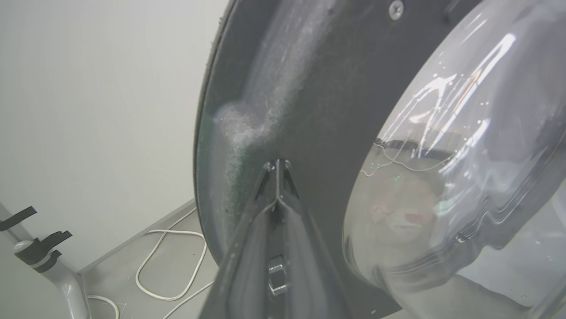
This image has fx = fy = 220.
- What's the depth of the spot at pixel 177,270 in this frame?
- Around 73 cm.
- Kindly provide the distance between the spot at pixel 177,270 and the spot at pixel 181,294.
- Around 8 cm.
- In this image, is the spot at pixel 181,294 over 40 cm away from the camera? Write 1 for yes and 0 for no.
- 1
